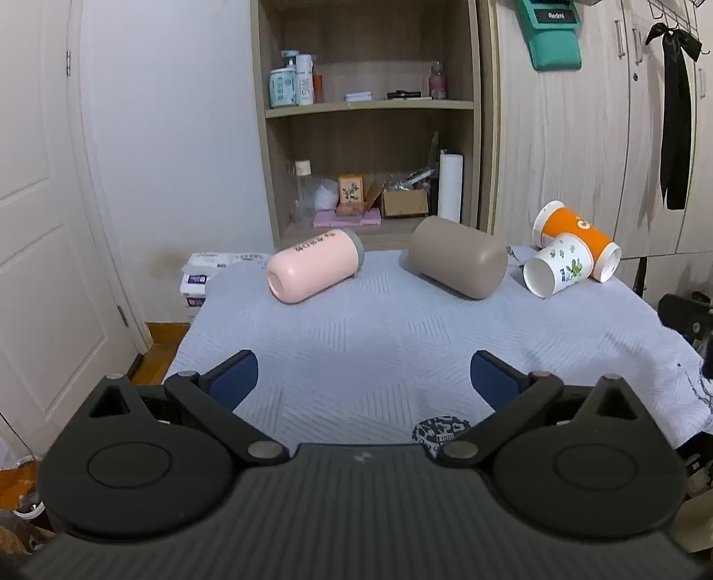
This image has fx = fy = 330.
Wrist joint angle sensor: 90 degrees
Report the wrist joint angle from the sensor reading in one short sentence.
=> The wrist joint angle is 90 degrees.
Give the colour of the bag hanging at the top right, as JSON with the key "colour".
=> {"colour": "teal green"}
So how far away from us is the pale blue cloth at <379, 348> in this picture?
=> about 30.3 centimetres
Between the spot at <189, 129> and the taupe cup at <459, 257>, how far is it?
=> about 103.0 centimetres
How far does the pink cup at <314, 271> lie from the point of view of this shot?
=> about 36.4 centimetres
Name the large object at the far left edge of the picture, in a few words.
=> A white panelled door
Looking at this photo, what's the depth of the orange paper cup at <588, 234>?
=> about 38.7 centimetres
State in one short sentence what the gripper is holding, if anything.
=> The gripper isn't holding anything.
